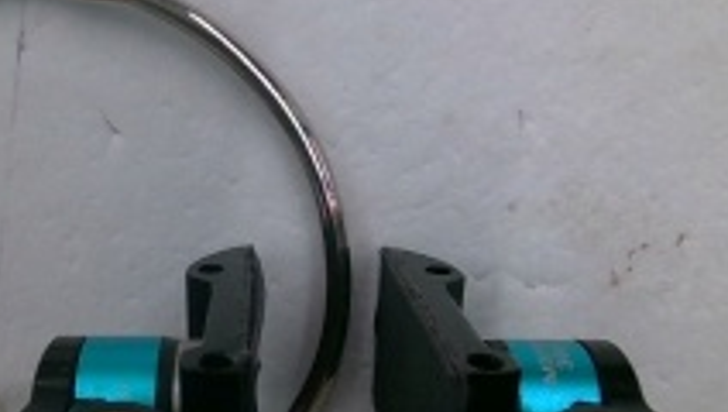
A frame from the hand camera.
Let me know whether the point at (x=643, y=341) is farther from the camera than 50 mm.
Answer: yes
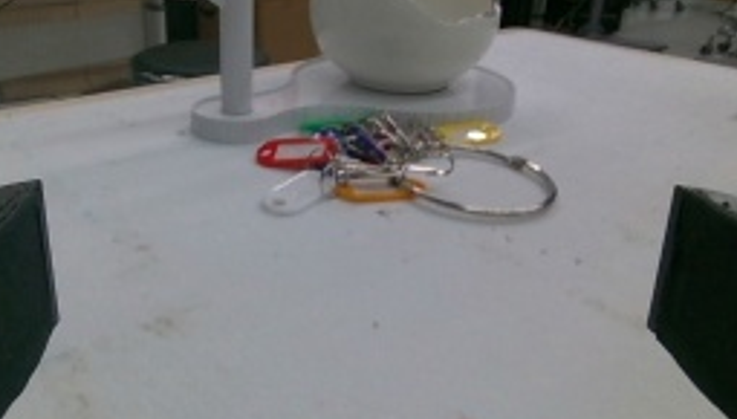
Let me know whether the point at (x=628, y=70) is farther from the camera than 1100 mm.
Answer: no
